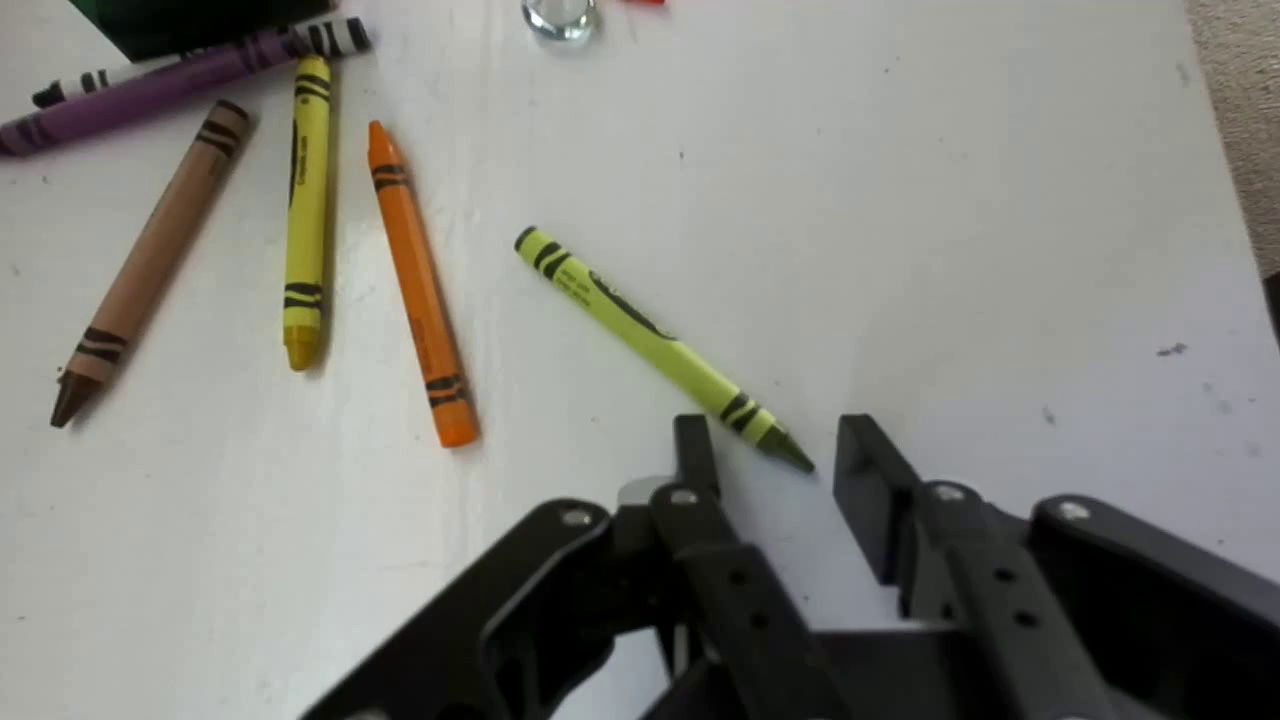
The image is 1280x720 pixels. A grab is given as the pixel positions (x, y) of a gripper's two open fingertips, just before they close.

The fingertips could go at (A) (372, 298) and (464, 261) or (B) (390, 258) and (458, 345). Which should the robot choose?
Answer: A

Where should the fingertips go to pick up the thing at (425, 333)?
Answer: [[357, 296], [476, 262]]

